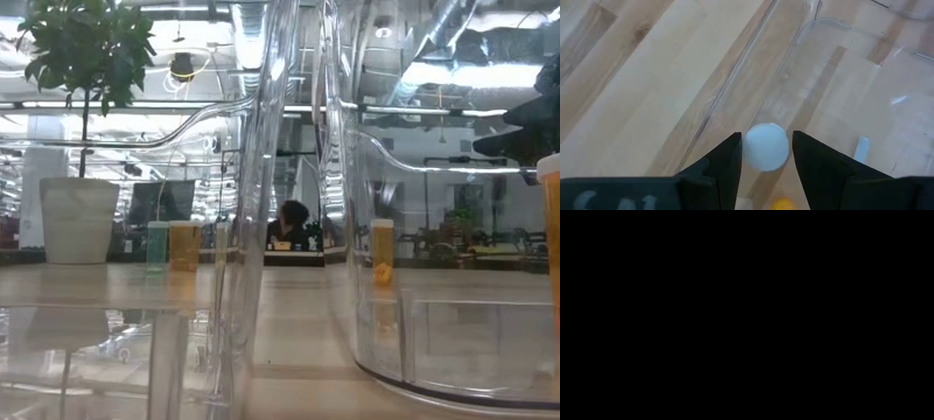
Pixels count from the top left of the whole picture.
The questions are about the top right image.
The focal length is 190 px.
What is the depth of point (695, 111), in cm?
18.0
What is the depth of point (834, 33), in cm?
18.7
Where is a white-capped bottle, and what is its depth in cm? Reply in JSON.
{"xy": [766, 146], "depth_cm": 10.1}
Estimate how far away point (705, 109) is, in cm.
18.0
